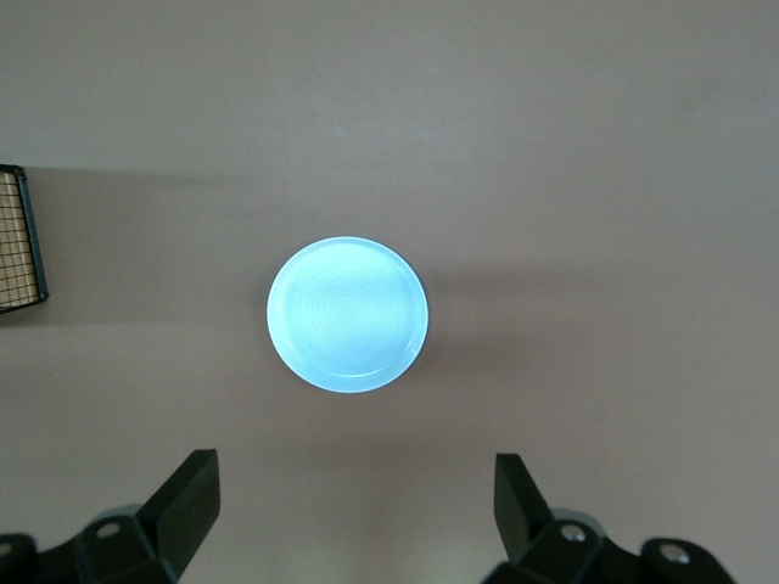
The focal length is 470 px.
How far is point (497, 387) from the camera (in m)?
0.57
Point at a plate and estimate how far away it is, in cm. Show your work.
Location: (347, 303)
Edges: (291, 258), (403, 370)
Span in pixels = sqrt((403 - 291)^2 + (370 - 258)^2) = 158 px
Real span ≈ 18.1 cm
Depth = focal length * real span / span in pixels = 470 * 18.1 / 158 = 53.8 cm
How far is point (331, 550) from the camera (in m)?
0.62
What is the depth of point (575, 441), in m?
0.58
